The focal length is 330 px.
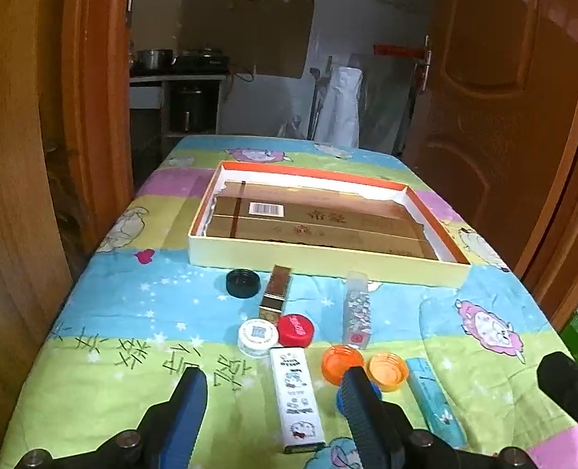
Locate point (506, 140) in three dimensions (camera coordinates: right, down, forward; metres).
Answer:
(0.573, -0.275, 0.720)

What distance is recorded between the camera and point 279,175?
1.660 feet

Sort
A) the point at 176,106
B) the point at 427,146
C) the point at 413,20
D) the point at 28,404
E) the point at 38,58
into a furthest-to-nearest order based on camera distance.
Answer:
the point at 413,20 → the point at 176,106 → the point at 427,146 → the point at 38,58 → the point at 28,404

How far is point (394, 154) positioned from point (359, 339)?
55.72 inches

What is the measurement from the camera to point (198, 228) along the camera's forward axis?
340mm

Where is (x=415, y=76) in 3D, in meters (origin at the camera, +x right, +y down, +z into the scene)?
(0.543, -0.704, 1.245)

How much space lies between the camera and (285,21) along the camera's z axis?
1.965m

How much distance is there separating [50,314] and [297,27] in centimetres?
235.6

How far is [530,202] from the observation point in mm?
633

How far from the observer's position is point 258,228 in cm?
38.1

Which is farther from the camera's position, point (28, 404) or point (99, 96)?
point (99, 96)

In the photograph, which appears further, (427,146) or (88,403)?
(427,146)

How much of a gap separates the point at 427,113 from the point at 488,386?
3.899ft

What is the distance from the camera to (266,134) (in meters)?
2.326

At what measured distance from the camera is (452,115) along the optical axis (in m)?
0.994

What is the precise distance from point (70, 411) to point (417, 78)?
1511 millimetres

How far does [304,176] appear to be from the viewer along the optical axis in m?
0.509

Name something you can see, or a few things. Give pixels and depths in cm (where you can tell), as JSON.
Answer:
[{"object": "black cap", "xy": [242, 283], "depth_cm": 28.3}, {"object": "wooden door", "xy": [511, 90], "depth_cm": 67.8}, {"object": "clear glittery tube", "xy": [357, 310]}, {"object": "red cap", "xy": [295, 329], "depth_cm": 24.5}, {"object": "table", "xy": [468, 380], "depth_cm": 22.8}, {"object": "white cap", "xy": [257, 336], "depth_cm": 23.3}]
